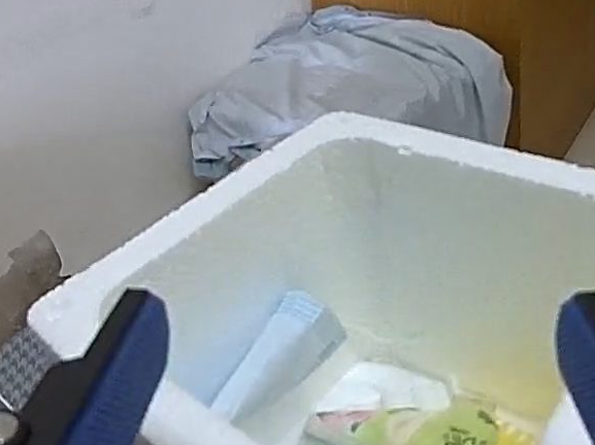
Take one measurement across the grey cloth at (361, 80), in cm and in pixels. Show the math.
Physical span: about 68.7 cm
Endpoints: (197, 102), (502, 63)
Span in the image = sqrt((502 - 197)^2 + (102 - 63)^2) = 307 px
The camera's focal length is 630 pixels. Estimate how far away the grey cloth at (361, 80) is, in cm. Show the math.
Depth = focal length * physical span / span in the image = 630 * 68.7 / 307 = 141.0 cm
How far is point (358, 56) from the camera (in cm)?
143.8
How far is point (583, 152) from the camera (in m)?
1.965
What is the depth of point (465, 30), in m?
1.488
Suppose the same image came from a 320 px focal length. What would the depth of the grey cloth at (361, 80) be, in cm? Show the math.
Depth = focal length * physical span / span in the image = 320 * 68.7 / 307 = 71.6 cm
